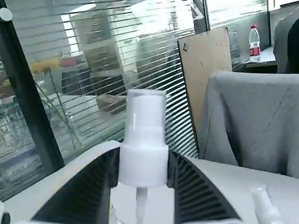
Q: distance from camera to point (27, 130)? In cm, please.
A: 70.1 cm
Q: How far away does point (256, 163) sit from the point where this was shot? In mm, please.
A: 535 mm
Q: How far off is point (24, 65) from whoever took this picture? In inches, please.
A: 26.8 in
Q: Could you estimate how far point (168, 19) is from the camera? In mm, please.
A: 1071 mm
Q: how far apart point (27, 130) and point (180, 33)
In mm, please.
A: 760 mm
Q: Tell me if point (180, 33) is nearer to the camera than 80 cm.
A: No
